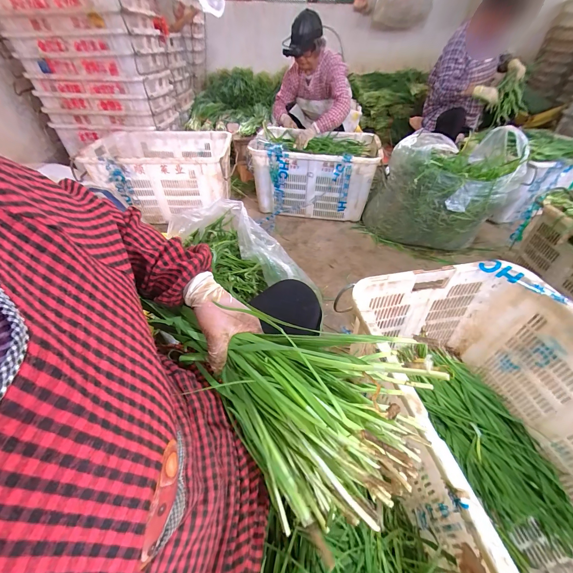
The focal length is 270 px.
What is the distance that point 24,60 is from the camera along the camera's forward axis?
1.321m

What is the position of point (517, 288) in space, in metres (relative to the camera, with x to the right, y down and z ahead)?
(0.573, 0.005, 0.672)

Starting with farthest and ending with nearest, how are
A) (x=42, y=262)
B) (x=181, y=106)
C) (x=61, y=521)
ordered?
(x=181, y=106) → (x=42, y=262) → (x=61, y=521)

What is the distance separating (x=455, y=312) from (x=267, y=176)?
3.478 ft

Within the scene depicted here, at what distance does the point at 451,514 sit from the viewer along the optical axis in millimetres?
403

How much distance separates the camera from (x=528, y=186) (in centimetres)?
137.6

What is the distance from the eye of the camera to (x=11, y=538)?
116mm

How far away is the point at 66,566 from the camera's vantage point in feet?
0.435

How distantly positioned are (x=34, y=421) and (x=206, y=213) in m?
0.681

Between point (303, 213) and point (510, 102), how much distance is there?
5.004 feet

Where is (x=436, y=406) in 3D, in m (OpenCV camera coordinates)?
(0.405, 0.324, 0.730)

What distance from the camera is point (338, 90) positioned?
1485 millimetres

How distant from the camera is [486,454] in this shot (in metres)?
0.666

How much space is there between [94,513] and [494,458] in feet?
2.786

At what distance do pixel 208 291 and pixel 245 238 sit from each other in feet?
1.662

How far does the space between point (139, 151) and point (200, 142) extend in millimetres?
363

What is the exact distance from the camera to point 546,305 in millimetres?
627

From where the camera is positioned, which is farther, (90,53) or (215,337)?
(90,53)

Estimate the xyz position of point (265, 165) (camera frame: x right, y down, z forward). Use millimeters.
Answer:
(-106, -607, 1362)

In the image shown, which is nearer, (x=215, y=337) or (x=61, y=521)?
(x=61, y=521)

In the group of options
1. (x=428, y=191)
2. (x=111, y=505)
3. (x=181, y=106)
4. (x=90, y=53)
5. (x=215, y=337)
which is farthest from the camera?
(x=181, y=106)

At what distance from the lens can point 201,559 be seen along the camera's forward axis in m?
0.252

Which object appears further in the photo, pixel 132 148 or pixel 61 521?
pixel 132 148
